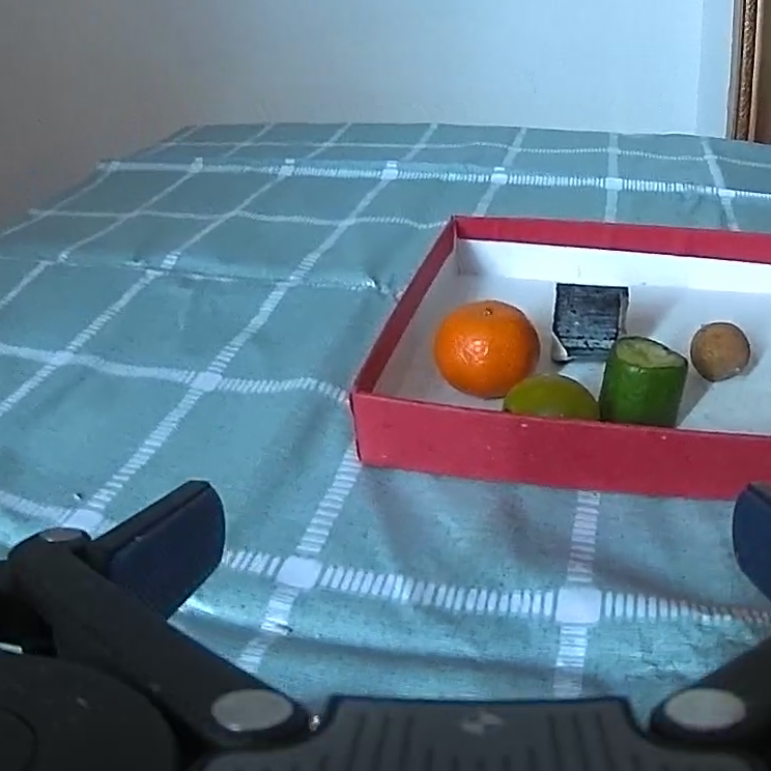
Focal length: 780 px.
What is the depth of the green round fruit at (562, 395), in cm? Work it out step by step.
Actual span: about 3.2 cm
Opposite edges: (509, 391), (595, 399)
Span in the image = sqrt((595 - 509)^2 + (399 - 391)^2) = 86 px
Depth = focal length * actual span / span in the image = 780 * 3.2 / 86 = 29.0 cm
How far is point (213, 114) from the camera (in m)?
0.945
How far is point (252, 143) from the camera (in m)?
0.722
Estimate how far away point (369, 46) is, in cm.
93.1
